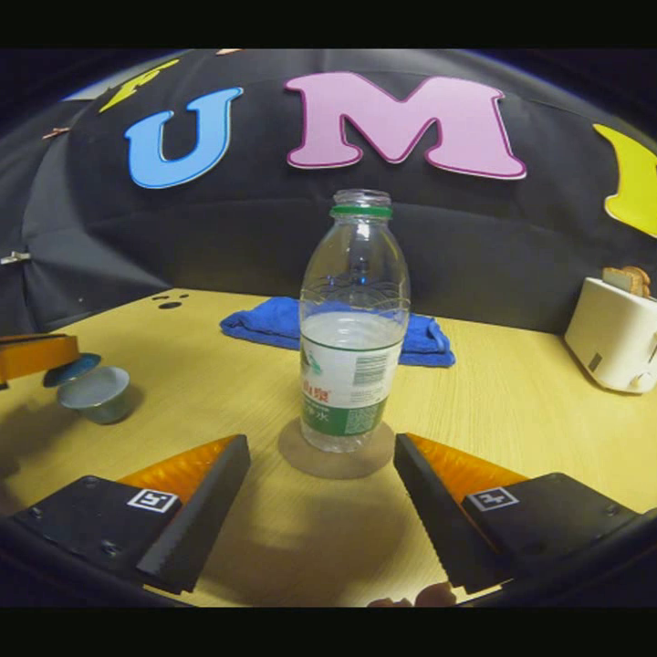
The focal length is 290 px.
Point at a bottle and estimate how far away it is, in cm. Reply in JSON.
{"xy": [354, 290], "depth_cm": 14.6}
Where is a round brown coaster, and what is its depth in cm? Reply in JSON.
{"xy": [326, 464], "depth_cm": 20.3}
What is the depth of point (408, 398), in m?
0.299
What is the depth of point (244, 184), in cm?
47.8
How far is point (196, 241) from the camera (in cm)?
59.2
